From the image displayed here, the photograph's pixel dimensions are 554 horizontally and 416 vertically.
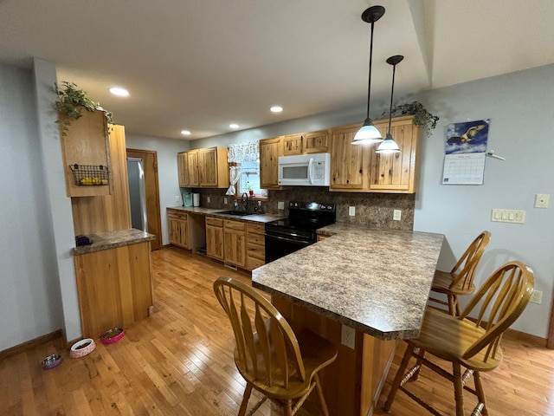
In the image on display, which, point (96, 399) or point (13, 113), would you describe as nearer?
point (96, 399)

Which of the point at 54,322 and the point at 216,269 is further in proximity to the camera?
the point at 216,269

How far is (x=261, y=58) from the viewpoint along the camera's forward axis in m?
1.80

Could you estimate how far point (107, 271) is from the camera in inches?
86.9

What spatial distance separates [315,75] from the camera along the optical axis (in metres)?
2.12

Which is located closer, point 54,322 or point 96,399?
point 96,399

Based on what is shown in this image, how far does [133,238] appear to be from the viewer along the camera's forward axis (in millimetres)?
2373

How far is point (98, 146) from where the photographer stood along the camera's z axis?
214 centimetres

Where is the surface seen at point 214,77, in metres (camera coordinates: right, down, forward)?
(-0.58, -1.20, 2.13)

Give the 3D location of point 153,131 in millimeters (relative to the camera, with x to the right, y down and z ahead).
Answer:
(-2325, -1444, 4363)

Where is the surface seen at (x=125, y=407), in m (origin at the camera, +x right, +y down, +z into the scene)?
(-0.99, 1.30, 1.51)

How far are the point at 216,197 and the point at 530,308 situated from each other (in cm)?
478

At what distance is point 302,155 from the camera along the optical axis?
311cm

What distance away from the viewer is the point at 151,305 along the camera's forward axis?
256cm

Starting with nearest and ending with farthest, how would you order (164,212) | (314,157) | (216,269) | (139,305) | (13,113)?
1. (13,113)
2. (139,305)
3. (314,157)
4. (216,269)
5. (164,212)

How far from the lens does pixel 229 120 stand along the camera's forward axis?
3682 mm

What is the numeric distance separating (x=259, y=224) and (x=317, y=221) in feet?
2.74

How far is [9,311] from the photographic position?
1979mm

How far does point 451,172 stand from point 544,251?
99 cm

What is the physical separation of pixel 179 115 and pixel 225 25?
87.2 inches

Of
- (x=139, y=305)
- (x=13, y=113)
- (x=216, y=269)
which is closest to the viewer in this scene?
(x=13, y=113)

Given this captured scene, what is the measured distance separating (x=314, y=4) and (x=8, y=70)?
250cm

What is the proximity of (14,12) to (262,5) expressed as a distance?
1.40 meters
